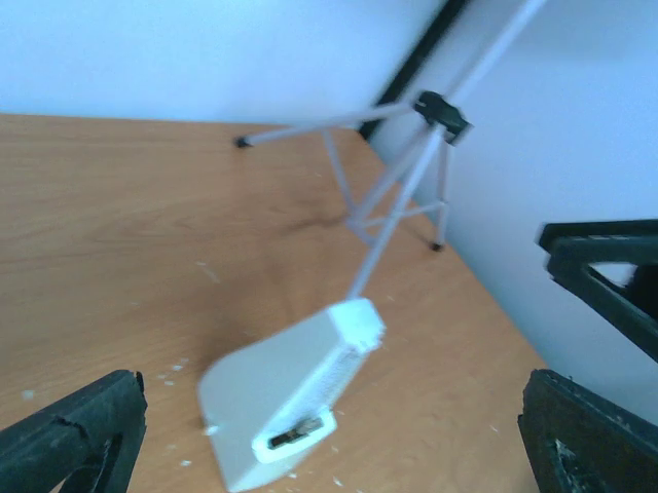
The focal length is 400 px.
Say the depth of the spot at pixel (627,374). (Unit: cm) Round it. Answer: 65 cm.
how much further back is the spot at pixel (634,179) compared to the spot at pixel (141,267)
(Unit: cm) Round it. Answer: 17 cm.
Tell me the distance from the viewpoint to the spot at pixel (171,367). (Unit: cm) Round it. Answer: 38 cm.
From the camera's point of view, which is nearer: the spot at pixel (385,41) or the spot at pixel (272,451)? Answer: The spot at pixel (272,451).
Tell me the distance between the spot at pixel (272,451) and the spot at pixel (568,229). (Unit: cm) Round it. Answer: 27 cm.
